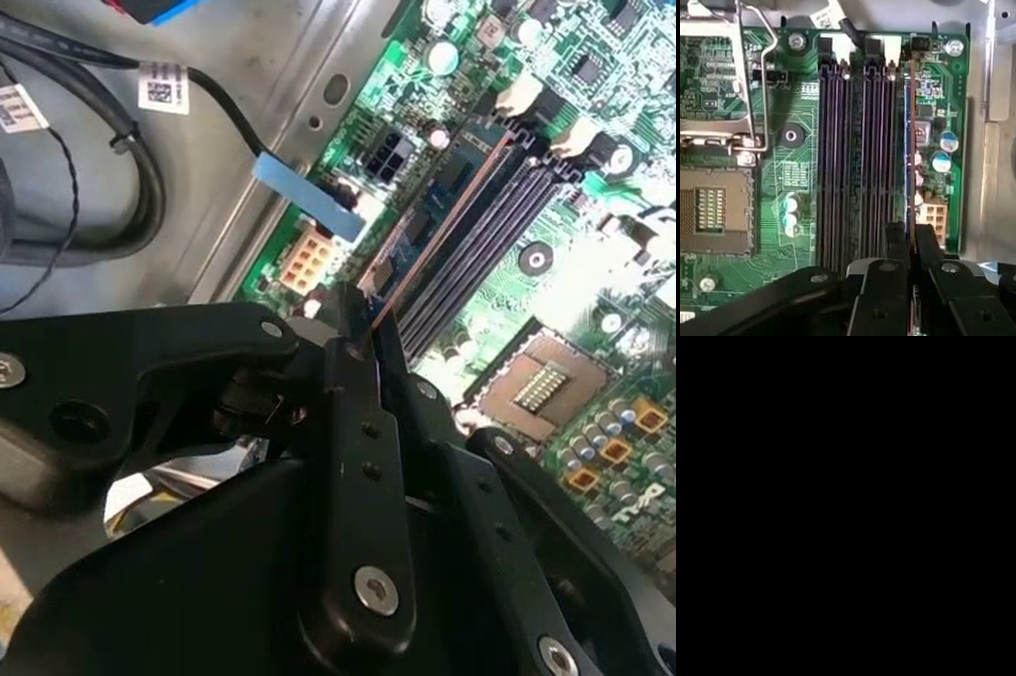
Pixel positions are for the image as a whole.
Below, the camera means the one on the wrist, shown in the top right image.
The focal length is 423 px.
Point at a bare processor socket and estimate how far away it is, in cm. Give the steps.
Location: (711, 213)
Opposite edges: (710, 168), (710, 253)
Size in pixels = 253 − 168 = 85 px
Physical size ≈ 4.0 cm
Distance from the camera = focal length × physical size / size in pixels = 423 × 4.0 / 85 = 19.9 cm
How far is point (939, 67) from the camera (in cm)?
19.5
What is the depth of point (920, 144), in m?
0.194
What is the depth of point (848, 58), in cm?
18.0
